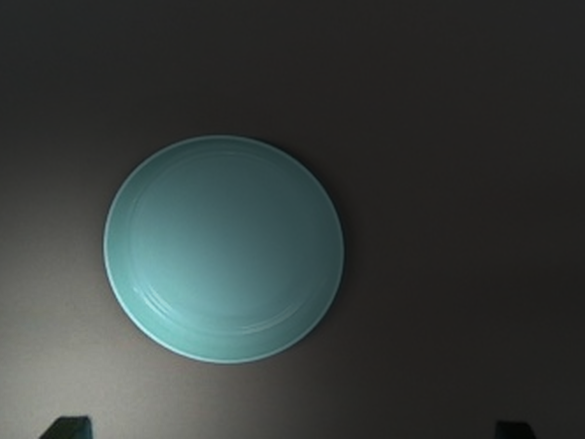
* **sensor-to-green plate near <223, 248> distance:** 59 cm
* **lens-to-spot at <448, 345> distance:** 61 cm
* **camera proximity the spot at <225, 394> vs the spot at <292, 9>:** The spot at <292, 9>
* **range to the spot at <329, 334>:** 61 cm
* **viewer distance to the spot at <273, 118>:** 57 cm
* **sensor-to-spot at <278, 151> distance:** 55 cm
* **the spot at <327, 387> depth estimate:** 63 cm
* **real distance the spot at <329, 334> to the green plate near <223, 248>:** 12 cm
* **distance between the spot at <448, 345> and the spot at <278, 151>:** 23 cm
